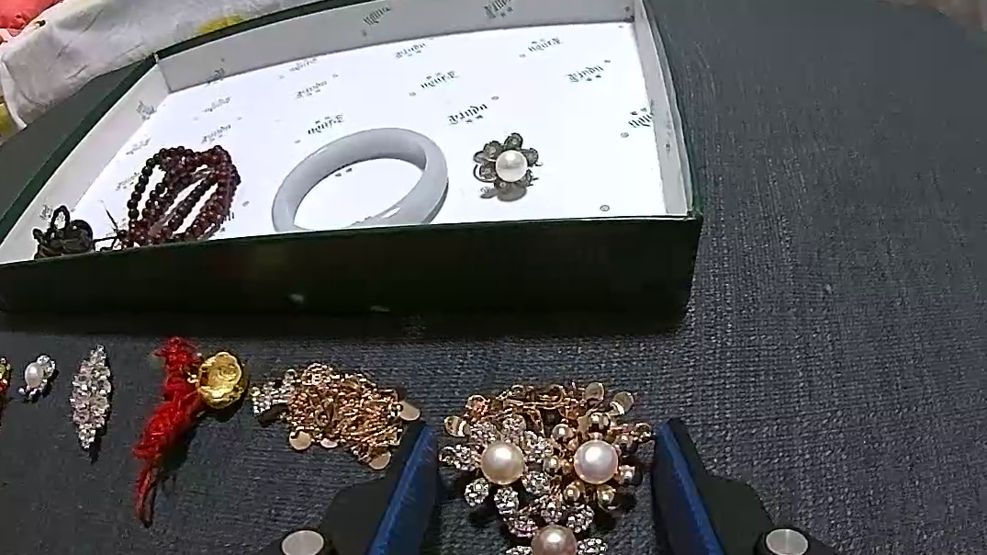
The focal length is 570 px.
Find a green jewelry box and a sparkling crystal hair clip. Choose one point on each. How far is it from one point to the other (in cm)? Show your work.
Green jewelry box: pixel (488, 56), depth ≈ 27.3 cm
Sparkling crystal hair clip: pixel (549, 455), depth ≈ 12.2 cm
Offset in the image plane ≈ 16.1 cm
Depth offset = 27.3 − 12.2 = 15.1 cm
Distance = √(offset in the image plane² + depth offset²) = √(16.1² + 15.1²) = 22.1 cm
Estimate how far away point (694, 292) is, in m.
0.164
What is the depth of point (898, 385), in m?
0.135
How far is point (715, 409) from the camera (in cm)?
13.9
